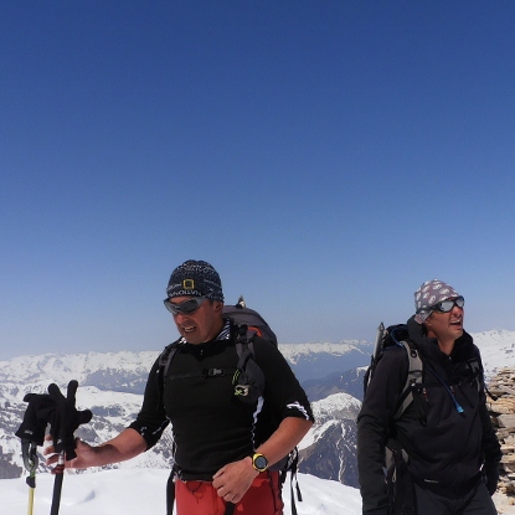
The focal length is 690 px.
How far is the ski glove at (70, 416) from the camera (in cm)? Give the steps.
Opposite edges: (69, 382), (73, 458)
Real size ≈ 25.7 cm
Size in the image = sqrt((73 - 69)^2 + (458 - 382)^2) = 76 px
Depth = focal length * real size / size in the image = 690 * 25.7 / 76 = 233.3 cm
